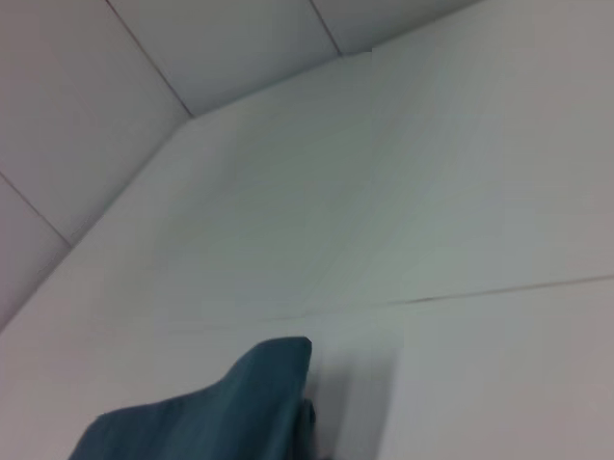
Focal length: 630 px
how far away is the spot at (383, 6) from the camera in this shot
That's 95.1 cm.
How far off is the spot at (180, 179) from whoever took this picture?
Roughly 101.9 cm from the viewpoint.
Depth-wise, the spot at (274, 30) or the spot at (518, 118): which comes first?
The nearer one is the spot at (518, 118).
